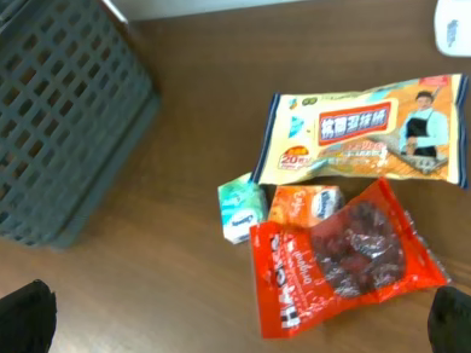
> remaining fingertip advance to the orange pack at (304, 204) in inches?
11.3 inches along the approach axis.
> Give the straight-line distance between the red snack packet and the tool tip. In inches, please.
Something like 10.7 inches.
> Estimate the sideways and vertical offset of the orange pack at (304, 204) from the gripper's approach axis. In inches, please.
You'd move 2.6 inches to the right and 5.6 inches down.
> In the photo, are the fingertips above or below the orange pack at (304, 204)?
In the photo, the fingertips are below the orange pack at (304, 204).
